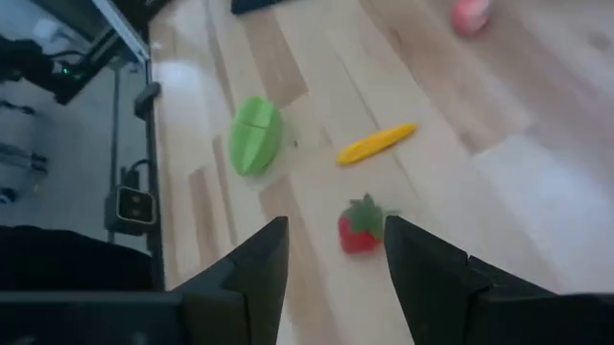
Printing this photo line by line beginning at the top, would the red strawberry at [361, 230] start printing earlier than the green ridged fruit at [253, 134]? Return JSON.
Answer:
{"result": "no"}
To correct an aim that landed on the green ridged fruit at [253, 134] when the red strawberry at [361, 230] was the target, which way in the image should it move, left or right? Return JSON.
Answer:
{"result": "right"}
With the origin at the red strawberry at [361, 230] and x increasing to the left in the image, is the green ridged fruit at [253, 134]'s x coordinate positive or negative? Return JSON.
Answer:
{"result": "positive"}
